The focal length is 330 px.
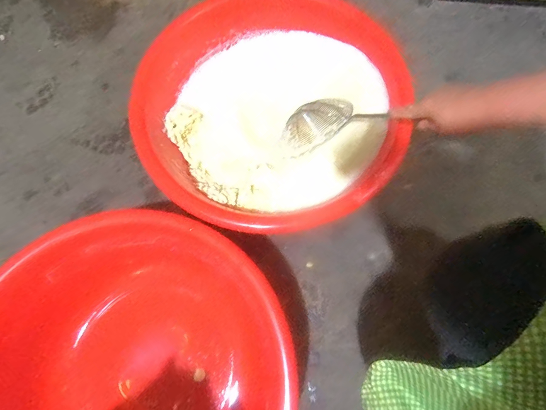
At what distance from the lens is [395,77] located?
1.989ft

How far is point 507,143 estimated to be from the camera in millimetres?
704

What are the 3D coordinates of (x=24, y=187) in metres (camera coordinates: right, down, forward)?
(-0.554, -0.041, 0.756)

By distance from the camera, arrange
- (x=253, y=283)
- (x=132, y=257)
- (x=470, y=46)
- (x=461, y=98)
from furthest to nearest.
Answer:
(x=470, y=46) → (x=132, y=257) → (x=253, y=283) → (x=461, y=98)

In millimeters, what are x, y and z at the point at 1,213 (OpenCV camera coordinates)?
(-586, 16, 736)

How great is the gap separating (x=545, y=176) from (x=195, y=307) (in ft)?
2.645

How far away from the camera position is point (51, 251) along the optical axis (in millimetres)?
567

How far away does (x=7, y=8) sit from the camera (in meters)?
0.918

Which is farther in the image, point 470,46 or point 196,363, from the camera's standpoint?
point 470,46

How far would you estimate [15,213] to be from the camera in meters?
0.743

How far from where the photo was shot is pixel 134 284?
660mm

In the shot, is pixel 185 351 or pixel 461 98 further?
pixel 185 351

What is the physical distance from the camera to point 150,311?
0.667m

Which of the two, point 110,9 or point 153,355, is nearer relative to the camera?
point 153,355

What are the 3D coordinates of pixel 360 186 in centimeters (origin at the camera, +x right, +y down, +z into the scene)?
(14.9, -3.2, 54.3)

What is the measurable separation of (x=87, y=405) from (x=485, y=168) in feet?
3.087

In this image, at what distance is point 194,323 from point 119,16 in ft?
2.620

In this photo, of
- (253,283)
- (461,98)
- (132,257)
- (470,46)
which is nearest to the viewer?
(461,98)

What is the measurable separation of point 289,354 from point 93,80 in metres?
0.794

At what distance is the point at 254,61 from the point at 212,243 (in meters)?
0.457

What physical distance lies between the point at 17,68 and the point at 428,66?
107.8 centimetres

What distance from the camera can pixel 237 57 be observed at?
2.491 ft

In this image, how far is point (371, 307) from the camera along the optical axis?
2.151 feet
